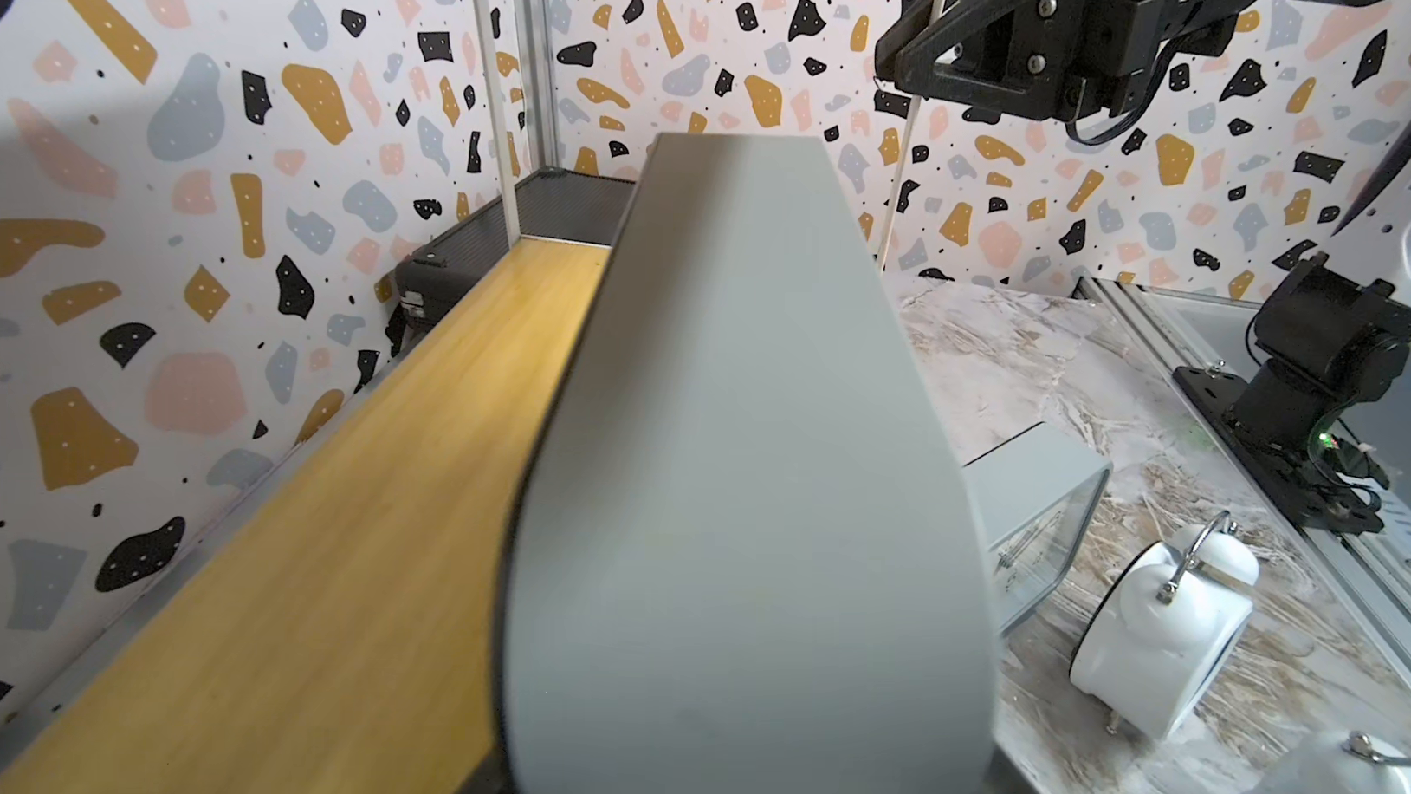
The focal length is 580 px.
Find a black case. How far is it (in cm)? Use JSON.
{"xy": [441, 270], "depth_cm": 49.4}
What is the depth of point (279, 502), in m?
0.172
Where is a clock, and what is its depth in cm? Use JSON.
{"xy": [1163, 631], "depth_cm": 26.0}
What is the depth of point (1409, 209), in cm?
41.2
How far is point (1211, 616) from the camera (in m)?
0.261
